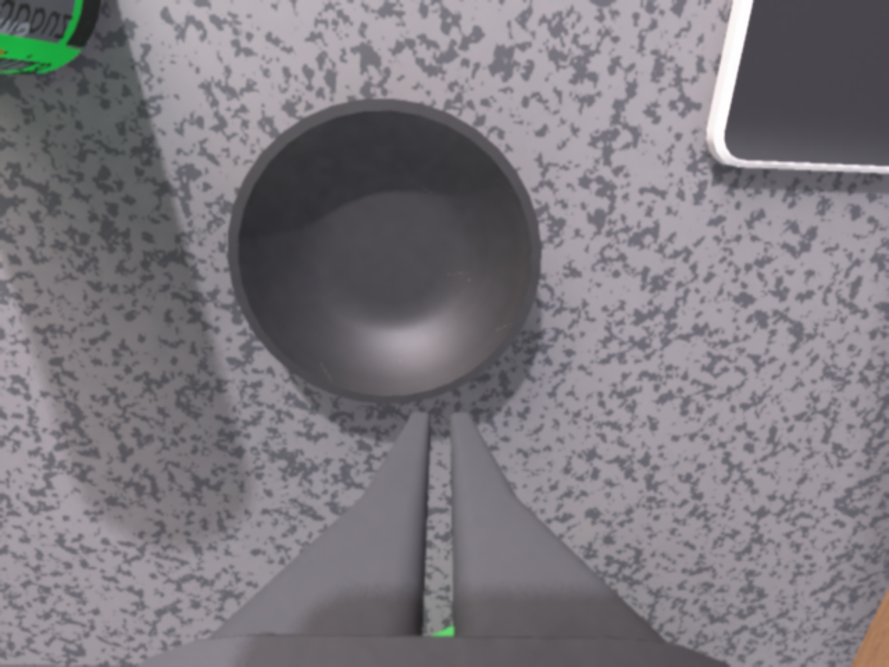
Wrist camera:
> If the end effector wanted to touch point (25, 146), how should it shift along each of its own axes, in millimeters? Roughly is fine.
Measured from the fingertips in the gripper frame, point (25, 146) lies 126 mm left, 49 mm up and 78 mm forward.
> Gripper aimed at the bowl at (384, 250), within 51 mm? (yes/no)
yes
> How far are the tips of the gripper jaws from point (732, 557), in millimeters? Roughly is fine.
The gap from the gripper tips to point (732, 557) is around 202 mm.
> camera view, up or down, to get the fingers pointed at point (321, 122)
To line up on point (321, 122), the camera view shows the gripper should go up.
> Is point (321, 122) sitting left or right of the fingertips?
Relative to the end effector, point (321, 122) falls on the left.
